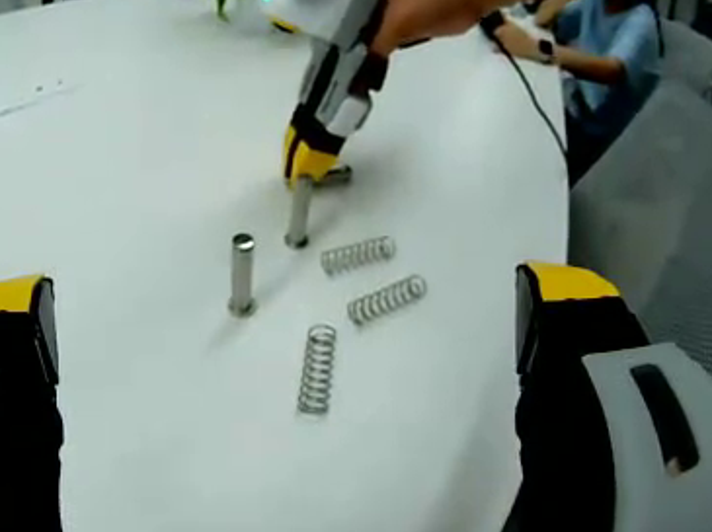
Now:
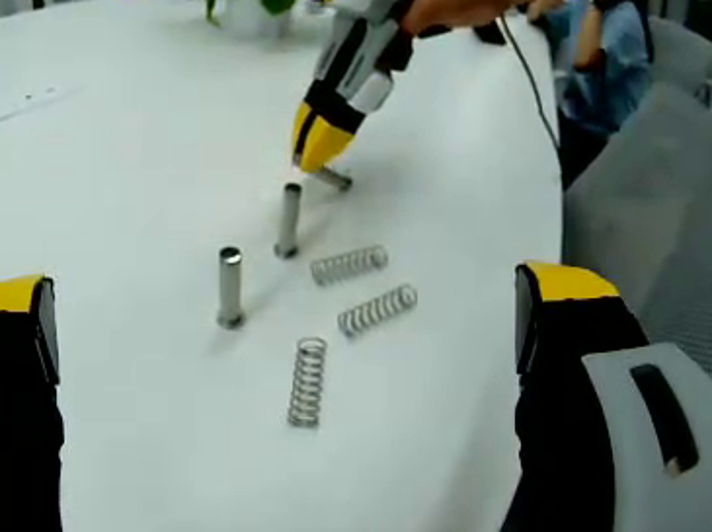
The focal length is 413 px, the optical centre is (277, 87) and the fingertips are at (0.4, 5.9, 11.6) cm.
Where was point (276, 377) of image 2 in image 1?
[284, 365]
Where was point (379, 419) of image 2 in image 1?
[388, 408]
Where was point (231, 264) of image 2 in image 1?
[243, 250]
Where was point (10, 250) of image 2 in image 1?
[16, 240]
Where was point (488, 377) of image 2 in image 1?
[489, 374]
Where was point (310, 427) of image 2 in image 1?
[319, 414]
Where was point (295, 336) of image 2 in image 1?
[305, 324]
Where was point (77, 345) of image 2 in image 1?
[80, 340]
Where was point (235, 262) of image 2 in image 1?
[247, 248]
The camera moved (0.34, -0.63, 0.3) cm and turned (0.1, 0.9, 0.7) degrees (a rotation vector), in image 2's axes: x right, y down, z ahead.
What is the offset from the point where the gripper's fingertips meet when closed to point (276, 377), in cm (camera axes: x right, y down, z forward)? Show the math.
Match in image 1: (284, 365)
Lens distortion: too large to triangulate
Depth ~ 18.5 cm
Right of the camera ~ -0.1 cm
Down from the camera ~ 15.8 cm
From the fingertips = (right, down, depth) - fingertips = (-0.1, 15.8, 18.5) - (0.4, 5.9, 11.6) = (-0.5, 9.9, 6.9) cm
If I closed now, would that point be between the fingertips? no
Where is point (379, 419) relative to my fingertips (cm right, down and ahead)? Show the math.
Match in image 1: (388, 408)
Lens distortion: too large to triangulate
Depth ~ 15.8 cm
Right of the camera ~ 5.3 cm
Down from the camera ~ 17.3 cm
From the fingertips = (right, down, depth) - fingertips = (5.3, 17.3, 15.8) - (0.4, 5.9, 11.6) = (4.9, 11.4, 4.2) cm
If I closed now, would that point be between the fingertips? no
